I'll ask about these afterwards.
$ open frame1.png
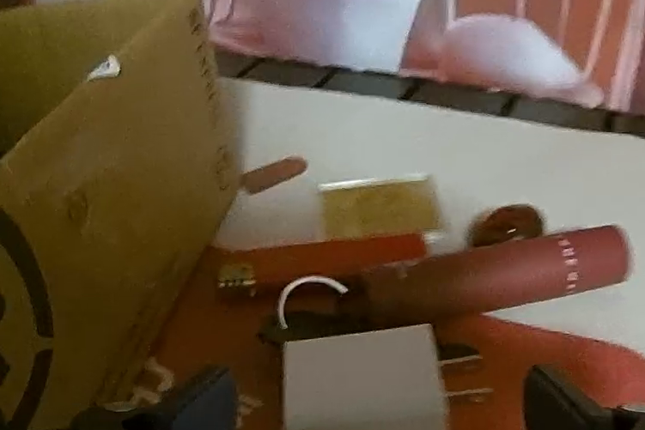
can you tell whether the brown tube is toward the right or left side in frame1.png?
right
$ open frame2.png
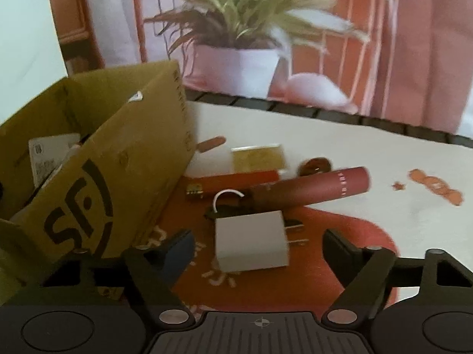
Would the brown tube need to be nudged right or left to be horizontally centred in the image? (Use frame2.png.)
left
